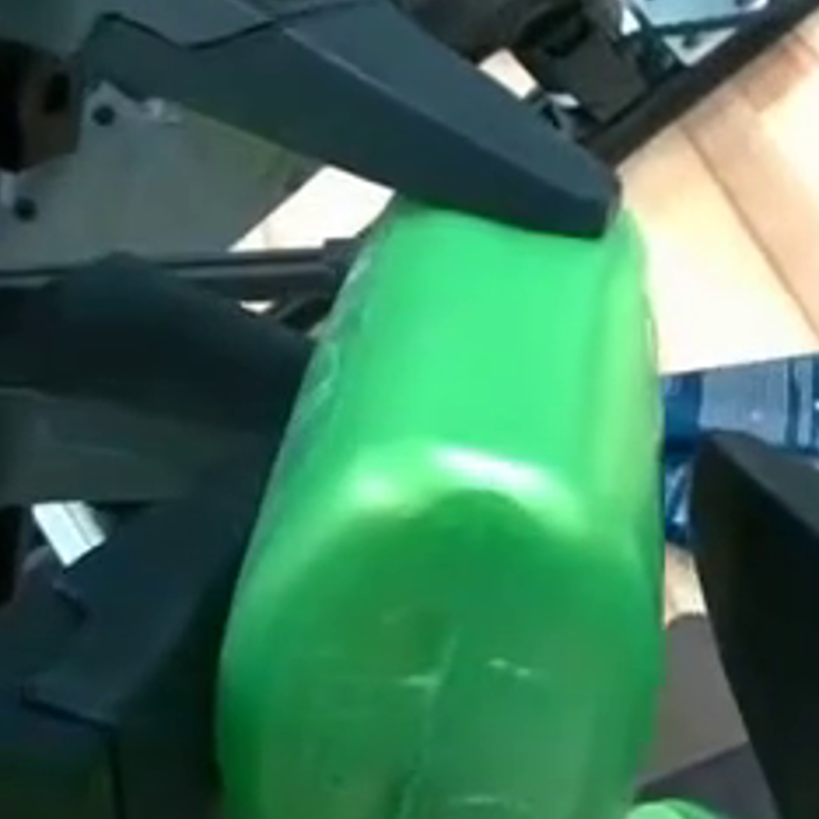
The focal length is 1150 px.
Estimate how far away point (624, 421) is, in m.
0.078
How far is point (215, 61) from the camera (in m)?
0.107
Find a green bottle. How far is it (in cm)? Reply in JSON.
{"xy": [439, 663], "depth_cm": 6.7}
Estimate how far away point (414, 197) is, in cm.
10.8
